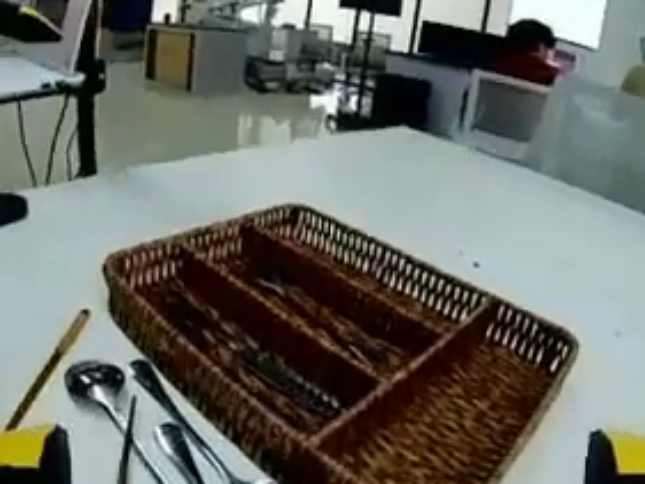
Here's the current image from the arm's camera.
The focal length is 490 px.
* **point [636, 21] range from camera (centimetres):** 377.0
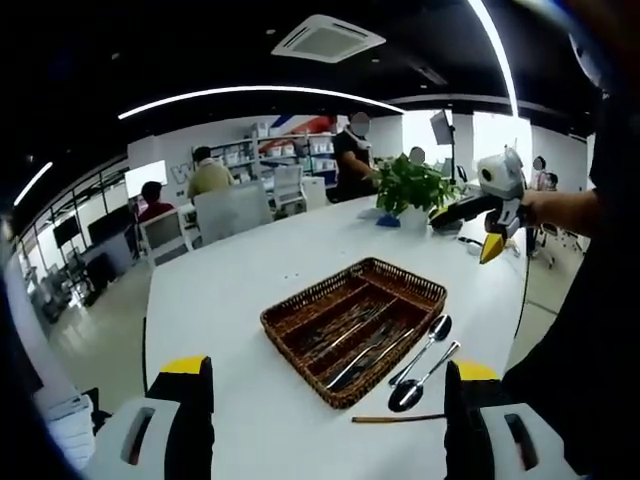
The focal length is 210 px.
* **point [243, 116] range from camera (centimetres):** 385.8
